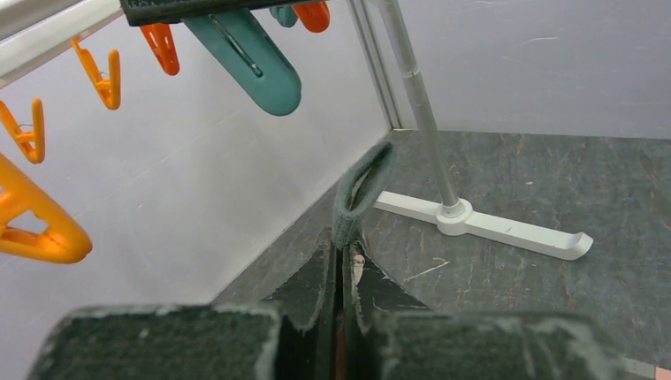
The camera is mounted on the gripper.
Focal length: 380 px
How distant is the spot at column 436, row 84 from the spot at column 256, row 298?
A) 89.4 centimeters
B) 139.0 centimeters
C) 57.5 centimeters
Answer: C
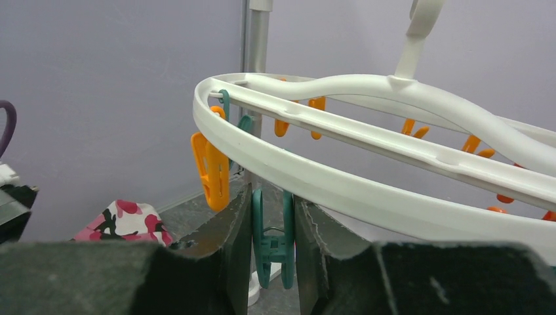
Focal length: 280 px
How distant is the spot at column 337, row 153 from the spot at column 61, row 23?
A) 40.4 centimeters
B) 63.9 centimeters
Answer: B
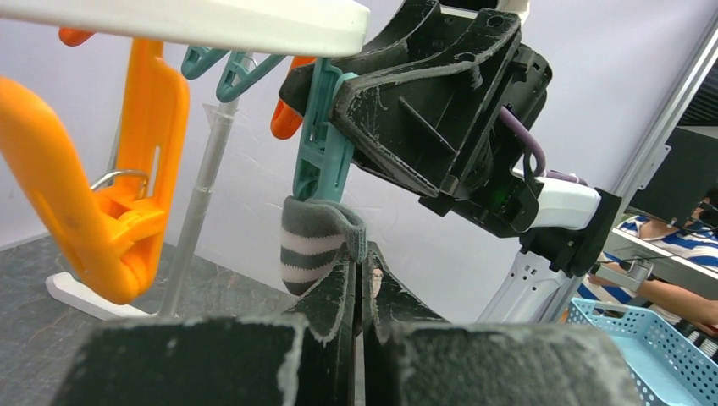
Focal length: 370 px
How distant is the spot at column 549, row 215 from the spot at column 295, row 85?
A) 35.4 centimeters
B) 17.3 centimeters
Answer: A
